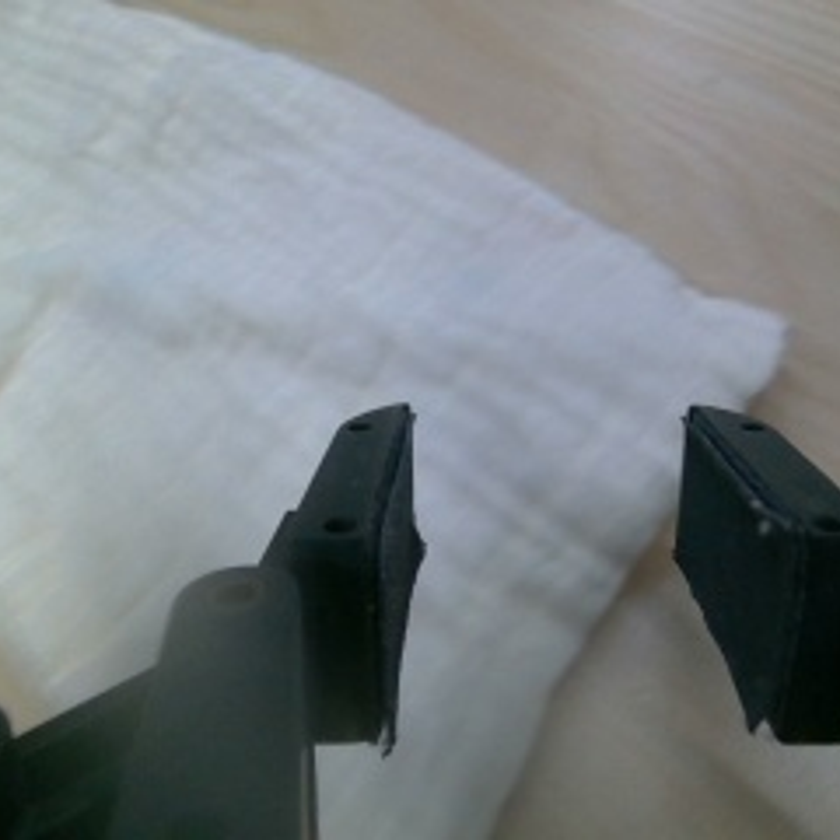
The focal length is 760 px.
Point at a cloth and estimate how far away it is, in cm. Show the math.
Location: (197, 334)
Endpoints: (26, 671), (350, 86)
Size in the image = √((350 − 26)² + (671 − 86)²) = 669 px
Real size ≈ 15.3 cm
Depth = focal length × real size / size in the image = 760 × 15.3 / 669 = 17.4 cm
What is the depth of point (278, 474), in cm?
14.8
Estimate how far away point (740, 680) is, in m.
0.085
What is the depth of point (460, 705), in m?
0.123
